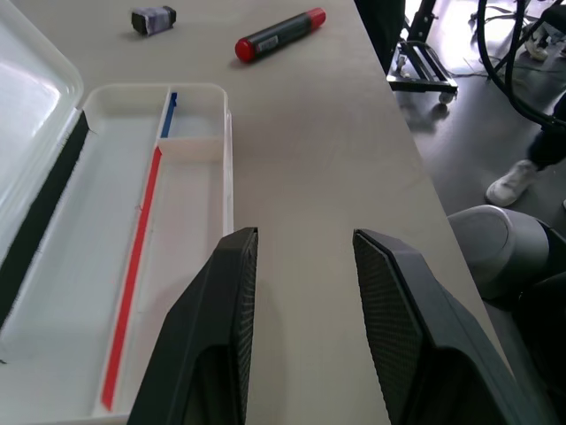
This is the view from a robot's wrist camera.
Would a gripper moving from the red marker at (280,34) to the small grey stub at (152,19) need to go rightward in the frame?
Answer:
No
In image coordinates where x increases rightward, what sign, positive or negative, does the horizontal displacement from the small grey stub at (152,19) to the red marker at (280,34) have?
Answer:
Positive
